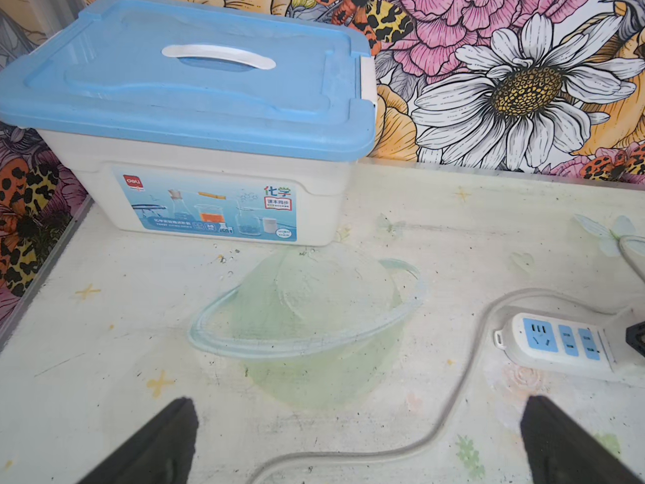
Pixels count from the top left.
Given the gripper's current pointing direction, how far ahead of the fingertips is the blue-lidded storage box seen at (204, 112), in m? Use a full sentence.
Measured along the approach axis, the fingertips are short of the blue-lidded storage box seen at (204, 112) by 0.249 m.
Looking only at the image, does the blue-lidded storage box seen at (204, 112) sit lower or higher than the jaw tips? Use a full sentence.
The blue-lidded storage box seen at (204, 112) is higher in the image.
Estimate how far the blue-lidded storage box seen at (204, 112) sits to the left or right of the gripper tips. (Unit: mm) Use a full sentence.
The left/right displacement of the blue-lidded storage box seen at (204, 112) relative to the tool tip is 141 mm left.
